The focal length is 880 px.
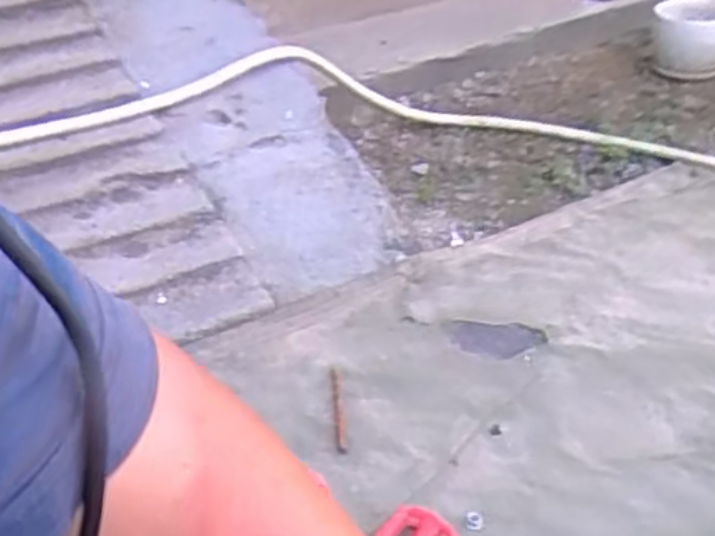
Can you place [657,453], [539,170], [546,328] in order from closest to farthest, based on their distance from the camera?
[657,453] → [546,328] → [539,170]

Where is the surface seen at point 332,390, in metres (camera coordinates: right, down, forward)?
(-0.032, 0.155, 1.103)

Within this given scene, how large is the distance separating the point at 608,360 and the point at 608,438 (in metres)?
0.127

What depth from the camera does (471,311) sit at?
1.193m

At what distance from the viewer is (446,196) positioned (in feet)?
4.786

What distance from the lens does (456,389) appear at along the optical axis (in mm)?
1076

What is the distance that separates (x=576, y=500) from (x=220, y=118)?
2.793 ft

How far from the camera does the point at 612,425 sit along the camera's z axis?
1031 mm

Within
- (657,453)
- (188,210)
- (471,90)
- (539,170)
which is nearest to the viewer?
(657,453)

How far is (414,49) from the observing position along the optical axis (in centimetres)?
180.9

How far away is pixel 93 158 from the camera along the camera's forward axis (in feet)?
4.546

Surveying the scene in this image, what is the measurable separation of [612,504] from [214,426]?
0.801m

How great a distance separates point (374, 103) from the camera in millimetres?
1665

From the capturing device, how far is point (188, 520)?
0.227 metres

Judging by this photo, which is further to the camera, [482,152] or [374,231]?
[482,152]

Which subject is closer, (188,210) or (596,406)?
(596,406)

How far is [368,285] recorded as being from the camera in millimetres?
1250

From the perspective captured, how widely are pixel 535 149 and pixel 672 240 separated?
302 millimetres

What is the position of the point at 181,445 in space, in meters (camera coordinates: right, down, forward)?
(-0.048, 0.048, 0.232)

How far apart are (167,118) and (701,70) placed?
92.9 centimetres

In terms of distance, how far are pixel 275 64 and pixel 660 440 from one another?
0.867m

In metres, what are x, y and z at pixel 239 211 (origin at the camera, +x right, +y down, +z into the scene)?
(-0.176, -0.083, 1.303)
